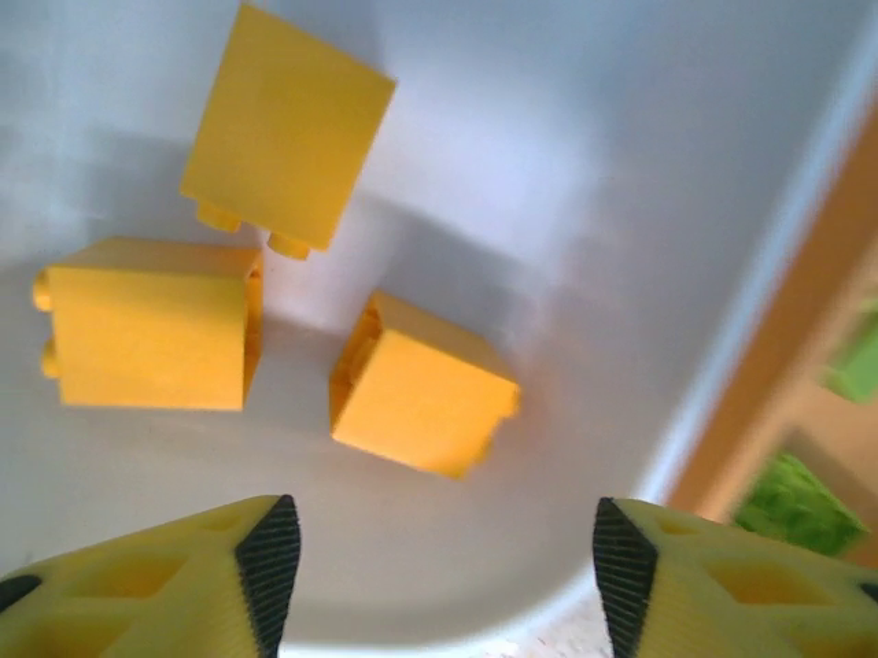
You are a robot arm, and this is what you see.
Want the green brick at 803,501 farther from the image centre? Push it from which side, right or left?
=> Left.
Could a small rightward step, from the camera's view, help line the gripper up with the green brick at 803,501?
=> Yes.
